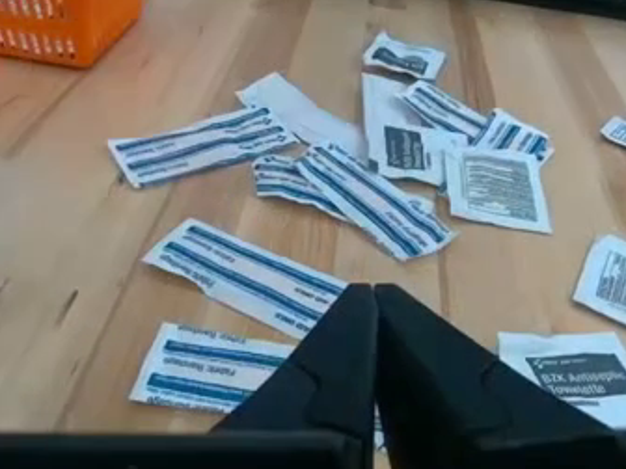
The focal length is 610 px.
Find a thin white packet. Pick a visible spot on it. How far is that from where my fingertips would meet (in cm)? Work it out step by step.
Where the fingertips would meet: pixel (376, 315), depth: about 11.0 cm
Thin white packet: pixel (492, 175), depth: about 30.1 cm
Ahead = object depth - fingertip depth = 30.1 - 11.0 = 19.1 cm
Right of the fingertips: about 7.6 cm
Down from the fingertips: about -3.6 cm
Straight-line distance = sqrt(ahead^2 + right^2 + down^2) = sqrt(19.1^2 + 7.6^2 + (-3.6)^2) = 20.9 cm
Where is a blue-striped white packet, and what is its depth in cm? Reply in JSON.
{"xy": [285, 294], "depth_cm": 23.3}
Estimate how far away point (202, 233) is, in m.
0.25
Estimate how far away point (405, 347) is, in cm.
8.1
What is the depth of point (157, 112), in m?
0.32
